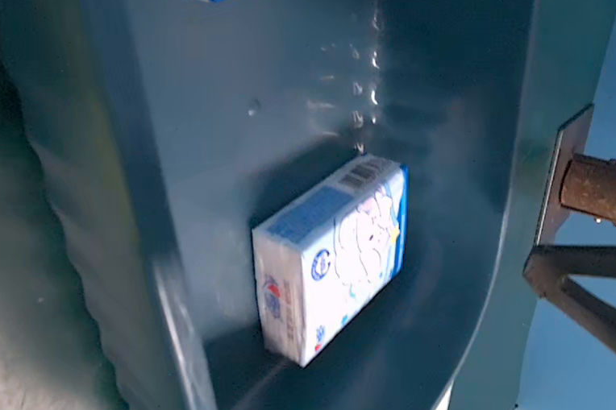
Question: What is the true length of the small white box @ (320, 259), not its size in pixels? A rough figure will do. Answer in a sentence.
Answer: Judging from the image, the small white box @ (320, 259) is about 82 mm long.

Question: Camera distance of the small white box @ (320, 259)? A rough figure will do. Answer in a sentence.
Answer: The small white box @ (320, 259) is at a depth of 192 mm.

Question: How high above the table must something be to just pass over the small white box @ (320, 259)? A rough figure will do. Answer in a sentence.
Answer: Measured up from the table, the highest point of the small white box @ (320, 259) is at 31 mm.

